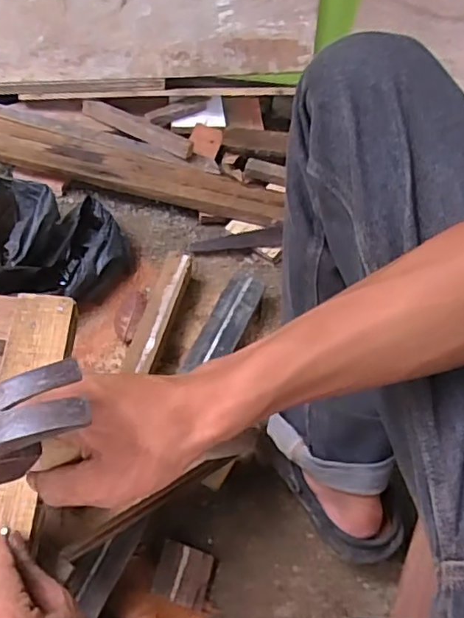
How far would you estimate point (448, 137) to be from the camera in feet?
1.43

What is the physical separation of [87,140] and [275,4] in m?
0.43

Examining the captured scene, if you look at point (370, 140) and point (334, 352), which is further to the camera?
point (370, 140)

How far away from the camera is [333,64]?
1.481 feet

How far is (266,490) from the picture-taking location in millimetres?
735

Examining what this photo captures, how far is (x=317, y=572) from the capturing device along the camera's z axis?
2.296 feet

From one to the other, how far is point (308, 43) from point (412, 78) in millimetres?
682

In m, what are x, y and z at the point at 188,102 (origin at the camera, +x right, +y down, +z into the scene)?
(-0.083, -0.387, 1.041)

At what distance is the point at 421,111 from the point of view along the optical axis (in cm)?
43.7

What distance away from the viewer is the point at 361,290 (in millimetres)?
352

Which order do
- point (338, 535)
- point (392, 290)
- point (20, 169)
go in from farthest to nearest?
point (20, 169)
point (338, 535)
point (392, 290)

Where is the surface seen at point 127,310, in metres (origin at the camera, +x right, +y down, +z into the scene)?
(-0.159, 0.001, 0.845)

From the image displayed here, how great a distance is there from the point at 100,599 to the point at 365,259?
1.492 feet

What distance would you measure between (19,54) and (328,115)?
79.6 cm

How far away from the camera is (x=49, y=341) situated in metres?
0.51

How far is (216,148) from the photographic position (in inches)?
40.17

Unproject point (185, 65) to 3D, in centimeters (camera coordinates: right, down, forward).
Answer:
(-8.7, -45.2, 102.8)

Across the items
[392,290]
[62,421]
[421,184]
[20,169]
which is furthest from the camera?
[20,169]

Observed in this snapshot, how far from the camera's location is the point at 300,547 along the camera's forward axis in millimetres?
713

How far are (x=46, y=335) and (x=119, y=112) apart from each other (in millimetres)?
635

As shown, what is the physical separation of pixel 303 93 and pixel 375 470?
14.56 inches

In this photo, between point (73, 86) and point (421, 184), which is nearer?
point (421, 184)

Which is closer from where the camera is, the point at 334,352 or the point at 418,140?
the point at 334,352
